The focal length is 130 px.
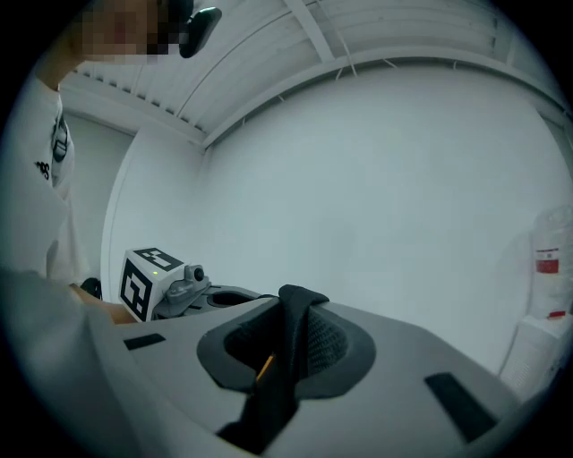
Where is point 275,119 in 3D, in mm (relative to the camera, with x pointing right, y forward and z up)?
(-130, 1214, 1175)

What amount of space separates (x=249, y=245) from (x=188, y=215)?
61.58 inches

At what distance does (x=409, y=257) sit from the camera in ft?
1.643

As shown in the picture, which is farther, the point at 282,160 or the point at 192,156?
the point at 192,156

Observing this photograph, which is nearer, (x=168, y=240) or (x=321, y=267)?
(x=321, y=267)

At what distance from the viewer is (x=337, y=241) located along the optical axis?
2.299 ft

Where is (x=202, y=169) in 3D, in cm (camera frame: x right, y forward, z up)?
(-132.3, 182.3, 93.7)

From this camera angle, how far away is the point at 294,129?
1.036 meters

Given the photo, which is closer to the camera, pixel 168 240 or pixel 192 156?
pixel 168 240

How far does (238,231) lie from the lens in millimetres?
1142

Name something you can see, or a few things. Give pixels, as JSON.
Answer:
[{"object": "thicker mesh-backed strap", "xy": [291, 357]}]

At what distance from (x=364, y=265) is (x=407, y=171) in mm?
556

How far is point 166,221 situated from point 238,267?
128.7 centimetres

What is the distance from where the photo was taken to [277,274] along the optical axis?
0.860m

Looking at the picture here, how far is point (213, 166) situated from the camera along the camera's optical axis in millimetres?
1736

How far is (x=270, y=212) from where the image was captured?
987 millimetres

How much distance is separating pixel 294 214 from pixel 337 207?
277 mm

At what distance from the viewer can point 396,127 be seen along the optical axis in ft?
1.953
